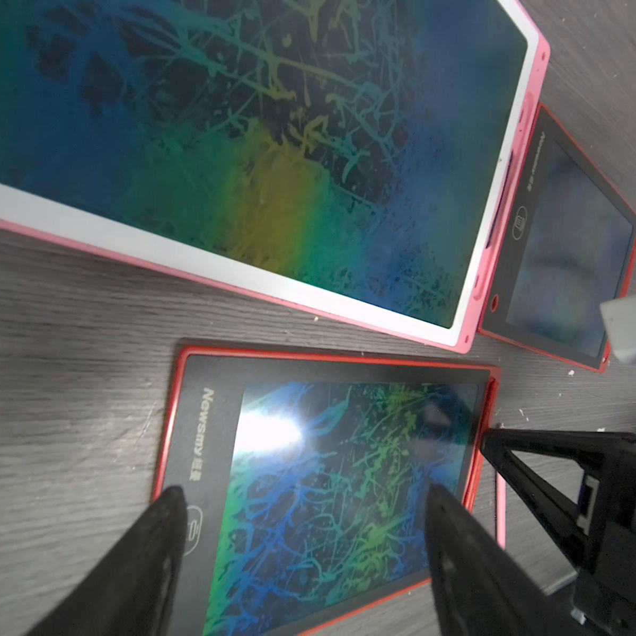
the pink-framed tablet located at (276, 151) relative offset (hand frame) = left 1 cm, up 8 cm and forward 9 cm
